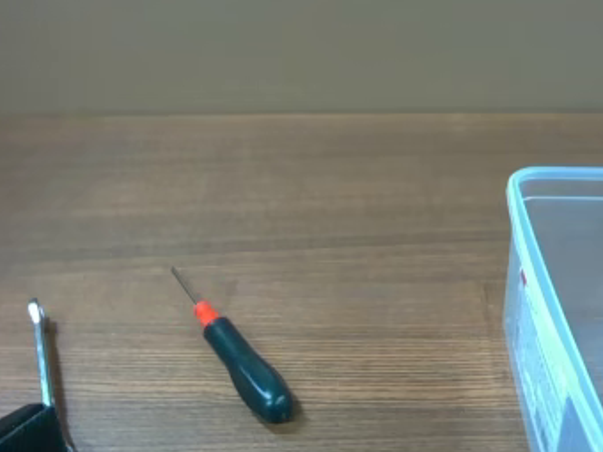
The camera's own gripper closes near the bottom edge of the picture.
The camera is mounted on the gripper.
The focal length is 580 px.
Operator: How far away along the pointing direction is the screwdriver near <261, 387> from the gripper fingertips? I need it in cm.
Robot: around 15.7 cm
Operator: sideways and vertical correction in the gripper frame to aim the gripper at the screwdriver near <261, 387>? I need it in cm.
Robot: left 3.9 cm / down 12.9 cm
